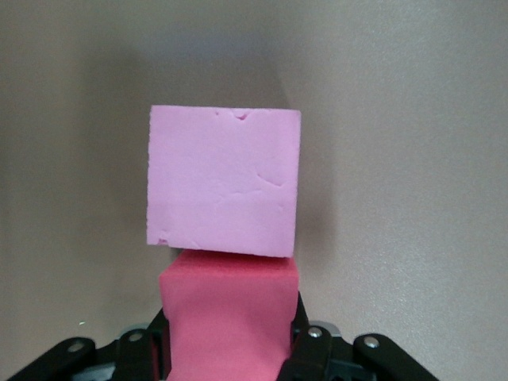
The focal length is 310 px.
Q1. How wide does the pink block at pixel 223,170 measure?
A1. 62 millimeters

Q2. What's the distance from my viewpoint to the pink block at pixel 223,170?
A2. 126 millimeters

